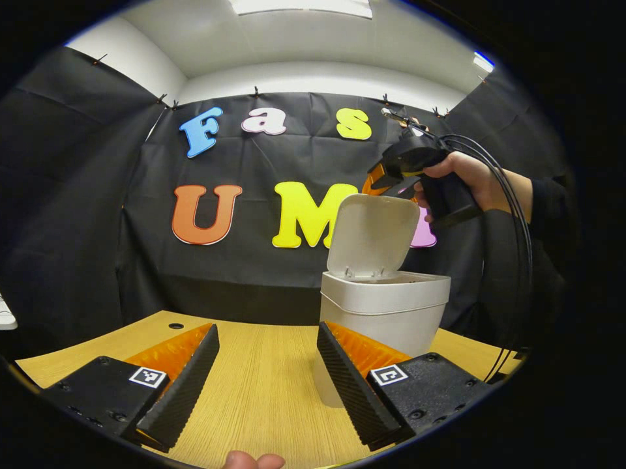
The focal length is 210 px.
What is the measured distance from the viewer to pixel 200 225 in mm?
726

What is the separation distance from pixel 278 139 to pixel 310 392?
100.9 centimetres

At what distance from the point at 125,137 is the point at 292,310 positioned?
1.096 metres

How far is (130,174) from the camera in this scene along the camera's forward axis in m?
0.611

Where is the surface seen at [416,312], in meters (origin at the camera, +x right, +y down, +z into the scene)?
(0.150, 0.118, 0.247)

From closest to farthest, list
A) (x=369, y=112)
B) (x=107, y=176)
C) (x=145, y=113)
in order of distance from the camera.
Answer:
(x=107, y=176) < (x=145, y=113) < (x=369, y=112)

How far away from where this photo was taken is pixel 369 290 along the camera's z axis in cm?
23.7

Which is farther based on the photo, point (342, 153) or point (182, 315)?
point (342, 153)

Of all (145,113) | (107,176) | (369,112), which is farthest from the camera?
(369,112)

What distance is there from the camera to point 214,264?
70.1 cm

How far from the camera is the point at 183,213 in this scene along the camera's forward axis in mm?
718

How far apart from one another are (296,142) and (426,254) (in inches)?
31.57

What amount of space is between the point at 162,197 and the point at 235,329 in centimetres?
67.0

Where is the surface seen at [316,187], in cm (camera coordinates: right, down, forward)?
(1.9, -21.7, 82.9)

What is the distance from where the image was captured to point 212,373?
0.308 meters

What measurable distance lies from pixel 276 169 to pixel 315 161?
17.0 cm

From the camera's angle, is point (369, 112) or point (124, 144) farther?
point (369, 112)

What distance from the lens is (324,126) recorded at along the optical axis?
0.877 metres

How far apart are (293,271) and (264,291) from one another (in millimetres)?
136

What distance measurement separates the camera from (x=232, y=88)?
89.0cm

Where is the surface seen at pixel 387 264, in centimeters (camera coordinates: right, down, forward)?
(16.9, 7.2, 44.1)

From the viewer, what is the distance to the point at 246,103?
2.799 feet
